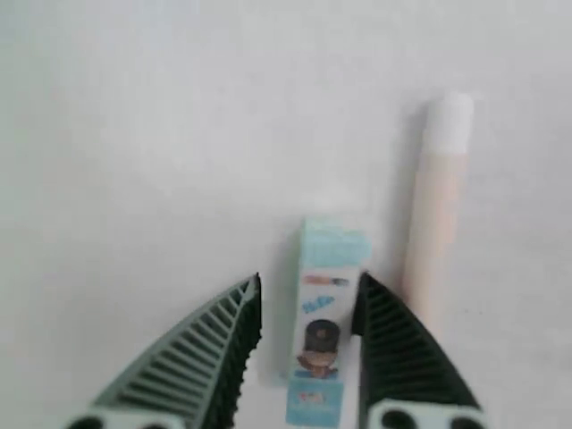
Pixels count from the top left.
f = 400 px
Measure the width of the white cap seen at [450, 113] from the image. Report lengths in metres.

0.013 metres

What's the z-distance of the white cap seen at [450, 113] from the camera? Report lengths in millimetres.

121 millimetres

